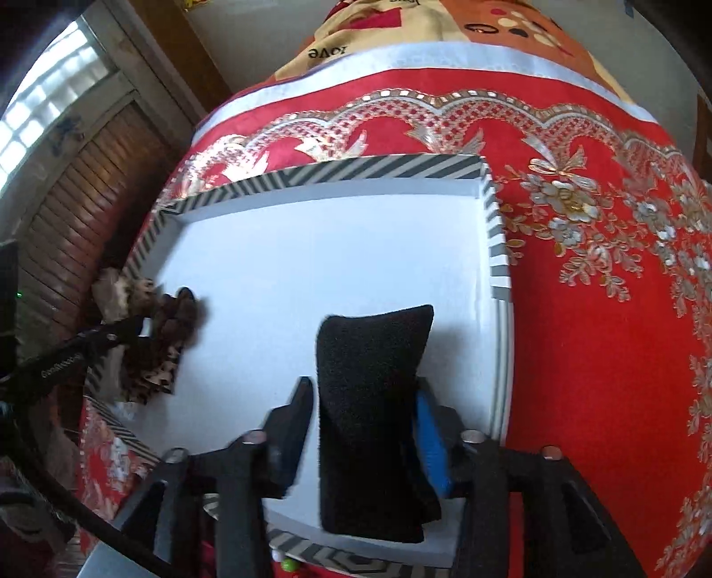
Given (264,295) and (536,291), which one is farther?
(264,295)

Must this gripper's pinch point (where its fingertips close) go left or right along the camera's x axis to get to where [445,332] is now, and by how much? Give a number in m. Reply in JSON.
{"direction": "right", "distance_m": 0.044}

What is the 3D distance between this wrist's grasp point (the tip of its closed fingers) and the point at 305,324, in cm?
5.7

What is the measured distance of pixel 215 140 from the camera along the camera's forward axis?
28.3 centimetres

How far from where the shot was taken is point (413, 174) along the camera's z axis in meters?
0.17

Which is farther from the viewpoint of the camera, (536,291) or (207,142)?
(207,142)

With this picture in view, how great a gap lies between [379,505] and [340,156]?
0.26 meters

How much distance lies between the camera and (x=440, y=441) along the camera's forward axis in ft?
0.25

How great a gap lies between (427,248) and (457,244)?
0.02 metres

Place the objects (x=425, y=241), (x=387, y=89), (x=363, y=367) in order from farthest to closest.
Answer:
(x=387, y=89), (x=425, y=241), (x=363, y=367)

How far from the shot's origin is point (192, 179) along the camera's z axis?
29.2cm

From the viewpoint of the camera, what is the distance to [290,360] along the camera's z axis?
156 mm

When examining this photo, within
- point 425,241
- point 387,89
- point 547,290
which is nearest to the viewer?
point 547,290

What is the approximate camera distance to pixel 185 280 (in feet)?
0.72

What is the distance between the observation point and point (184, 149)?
0.46 m

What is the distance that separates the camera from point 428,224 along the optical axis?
169 mm

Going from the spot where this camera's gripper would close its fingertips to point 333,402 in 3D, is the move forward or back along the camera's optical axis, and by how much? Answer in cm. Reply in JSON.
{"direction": "back", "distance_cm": 2.2}

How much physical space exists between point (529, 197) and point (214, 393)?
0.27 m

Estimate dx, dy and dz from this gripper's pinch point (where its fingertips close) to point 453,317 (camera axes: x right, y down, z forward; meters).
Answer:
(0.050, -0.035, 0.012)

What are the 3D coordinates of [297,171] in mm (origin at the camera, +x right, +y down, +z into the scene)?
(-46, -109, 185)

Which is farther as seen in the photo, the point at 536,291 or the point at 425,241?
the point at 425,241

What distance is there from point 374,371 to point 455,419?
0.04 m

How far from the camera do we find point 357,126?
0.22m

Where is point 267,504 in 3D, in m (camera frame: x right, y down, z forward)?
(-0.052, 0.108, 0.124)

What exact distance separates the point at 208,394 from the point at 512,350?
7.13 inches

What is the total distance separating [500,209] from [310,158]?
0.18 metres

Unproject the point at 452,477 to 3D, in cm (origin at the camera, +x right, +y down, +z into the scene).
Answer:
(2.6, 4.5, 6.4)
